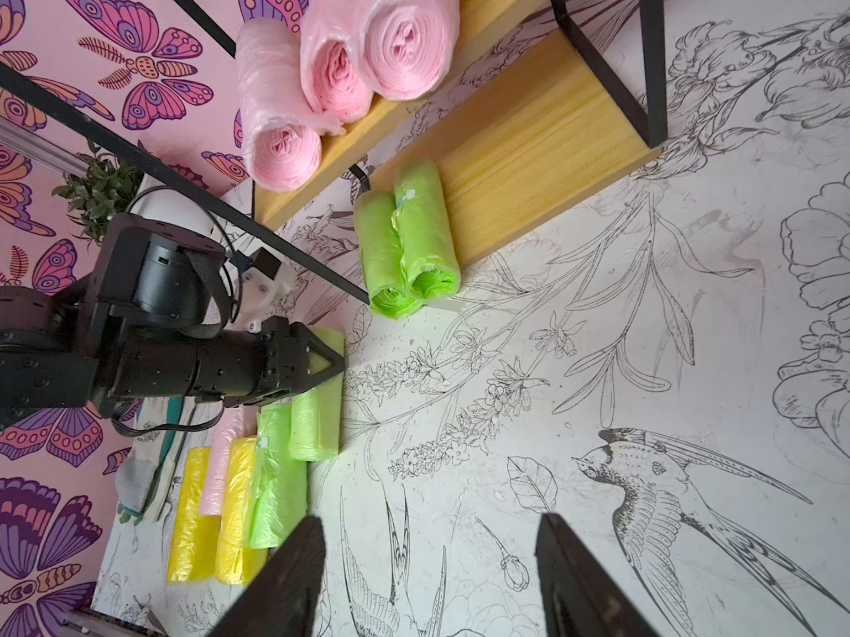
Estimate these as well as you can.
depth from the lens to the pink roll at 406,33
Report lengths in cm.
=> 19
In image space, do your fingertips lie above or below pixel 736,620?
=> above
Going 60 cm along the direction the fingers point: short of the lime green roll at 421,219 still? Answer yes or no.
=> no
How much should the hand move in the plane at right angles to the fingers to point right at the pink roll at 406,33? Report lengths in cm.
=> left: 1 and up: 13
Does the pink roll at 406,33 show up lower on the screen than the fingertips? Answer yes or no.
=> no
